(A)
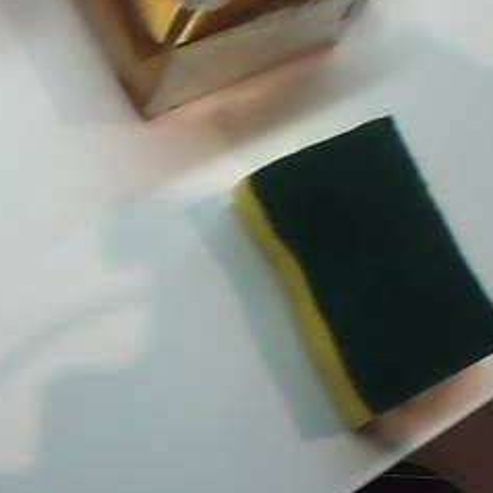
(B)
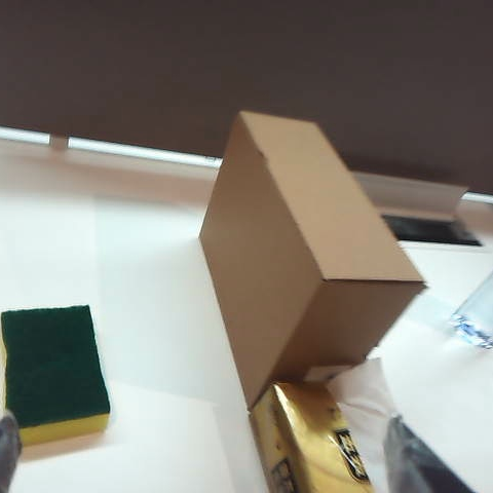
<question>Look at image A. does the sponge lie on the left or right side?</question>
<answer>right</answer>
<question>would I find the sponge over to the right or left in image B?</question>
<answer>left</answer>
